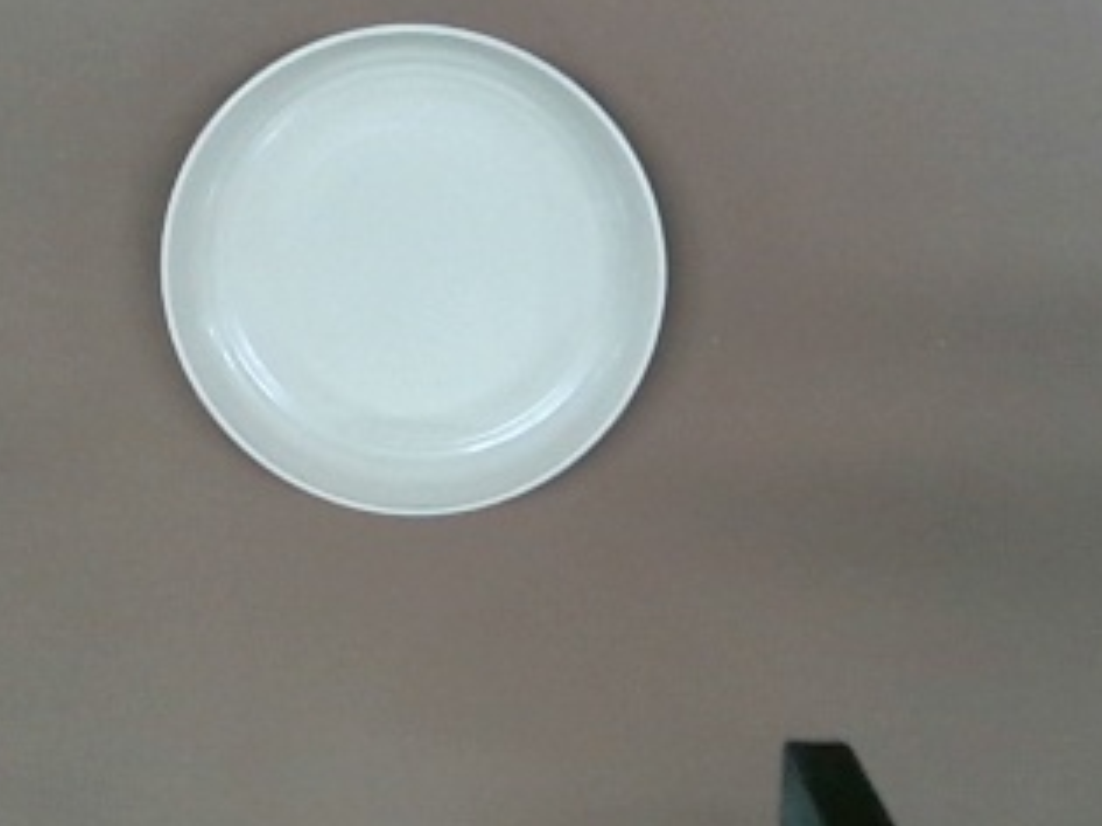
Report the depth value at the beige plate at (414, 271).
55.5 centimeters

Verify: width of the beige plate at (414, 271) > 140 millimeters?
yep

